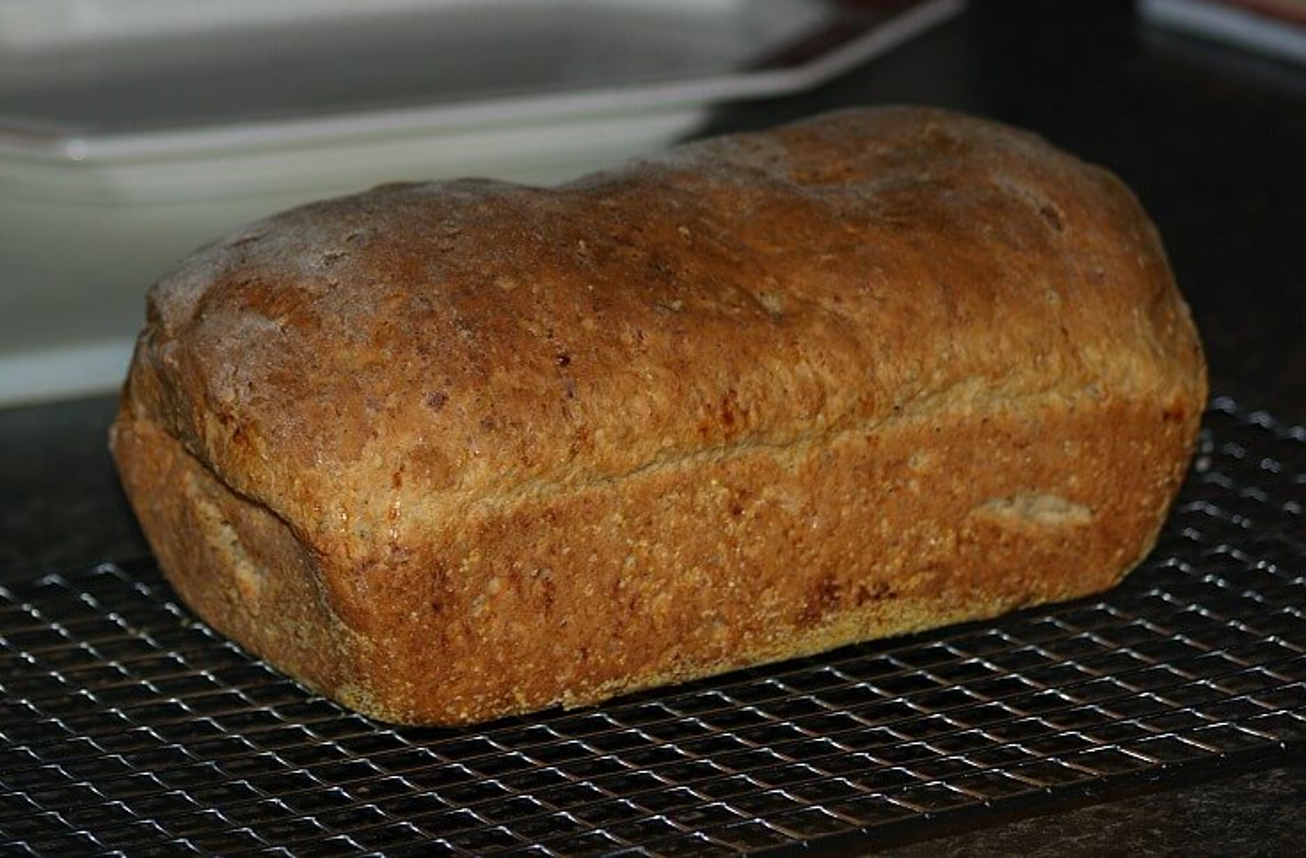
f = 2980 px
### depth of the point at (516, 492)
[cm]
65.0

### From where this photo was taken, how far away is the loaf of bread at (663, 411) in cm?
65.8

### What's the range from the camera to the point at (436, 581) in cm?
64.8

### Is the point at (443, 210) out past 40 centimetres from the camera? (Y/N)
Y.

### From the loaf of bread at (663, 411), how far is the point at (1008, 189) in cm?
12.1

